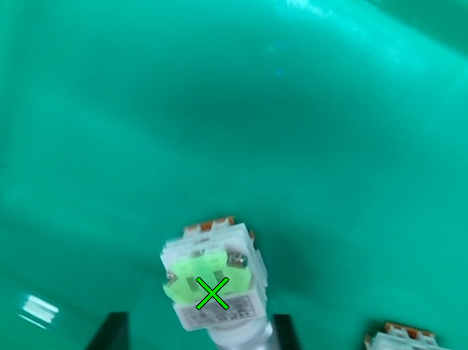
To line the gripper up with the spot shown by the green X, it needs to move 5 millimeters right.
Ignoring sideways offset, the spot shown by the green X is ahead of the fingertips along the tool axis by 8 millimeters.
